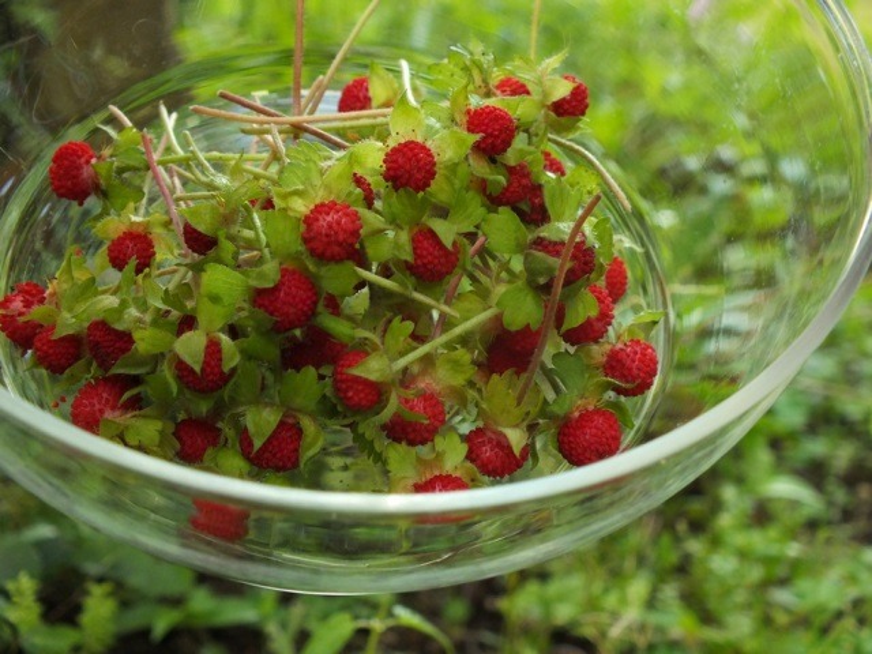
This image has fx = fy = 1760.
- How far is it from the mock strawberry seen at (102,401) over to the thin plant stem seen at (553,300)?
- 3.2 in
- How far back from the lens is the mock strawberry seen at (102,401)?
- 12.4 in
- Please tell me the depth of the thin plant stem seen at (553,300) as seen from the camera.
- 12.2 in
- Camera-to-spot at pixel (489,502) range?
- 10.6 in
